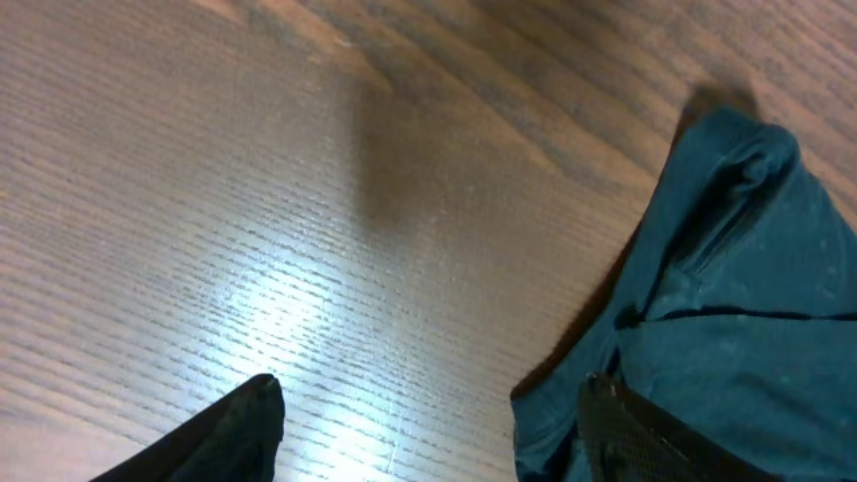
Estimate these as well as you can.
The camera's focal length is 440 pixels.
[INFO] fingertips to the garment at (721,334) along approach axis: 9.7 centimeters
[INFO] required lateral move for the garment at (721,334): right
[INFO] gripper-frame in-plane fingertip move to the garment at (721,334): 14.0 centimeters right; 5.9 centimeters down
